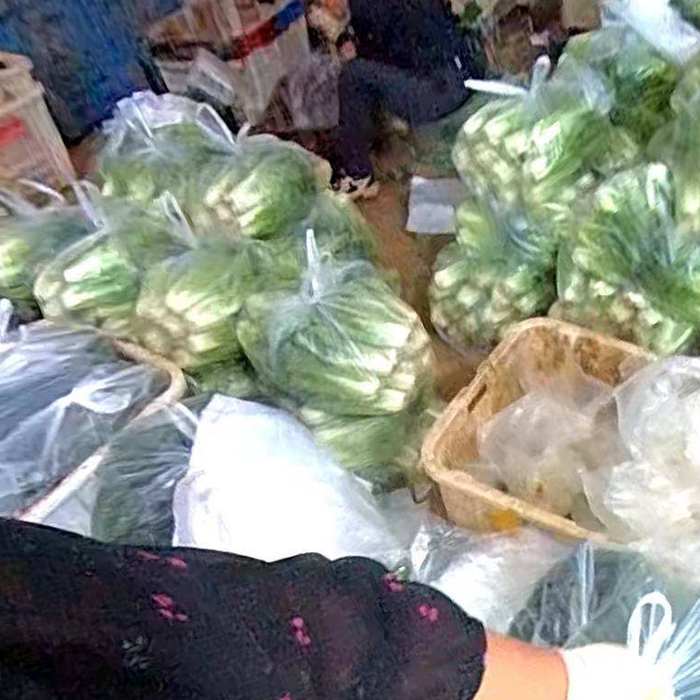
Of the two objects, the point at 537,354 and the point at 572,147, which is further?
the point at 572,147

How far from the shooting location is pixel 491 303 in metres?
1.752

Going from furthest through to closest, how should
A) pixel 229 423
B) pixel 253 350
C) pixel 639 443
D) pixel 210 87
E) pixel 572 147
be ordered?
pixel 210 87
pixel 572 147
pixel 253 350
pixel 229 423
pixel 639 443

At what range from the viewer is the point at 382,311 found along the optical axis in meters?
1.369

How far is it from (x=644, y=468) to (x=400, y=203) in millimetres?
1804

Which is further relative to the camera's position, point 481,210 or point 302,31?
point 302,31

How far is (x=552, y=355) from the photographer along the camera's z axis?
137.8 centimetres

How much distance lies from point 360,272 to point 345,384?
25.4cm

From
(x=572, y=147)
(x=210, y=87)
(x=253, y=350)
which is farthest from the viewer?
(x=210, y=87)

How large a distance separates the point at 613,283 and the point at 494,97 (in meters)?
0.673

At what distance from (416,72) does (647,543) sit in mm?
2221

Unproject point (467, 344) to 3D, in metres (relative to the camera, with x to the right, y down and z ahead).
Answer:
(0.353, -0.008, 1.877)

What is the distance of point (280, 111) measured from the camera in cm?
239.1

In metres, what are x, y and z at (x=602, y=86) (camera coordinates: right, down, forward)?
(0.664, -0.665, 1.700)

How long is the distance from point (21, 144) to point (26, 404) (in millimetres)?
1086

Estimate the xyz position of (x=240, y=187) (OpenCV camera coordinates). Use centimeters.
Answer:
(-23.1, -36.3, 169.0)

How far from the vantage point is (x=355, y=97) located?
2.615 meters

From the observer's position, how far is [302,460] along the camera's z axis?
121.9 cm

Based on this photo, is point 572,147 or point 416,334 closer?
point 416,334

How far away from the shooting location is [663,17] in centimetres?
211.4

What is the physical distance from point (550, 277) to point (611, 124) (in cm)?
44.7

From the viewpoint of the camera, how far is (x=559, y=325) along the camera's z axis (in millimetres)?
1388

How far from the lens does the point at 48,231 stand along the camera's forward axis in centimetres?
167.3
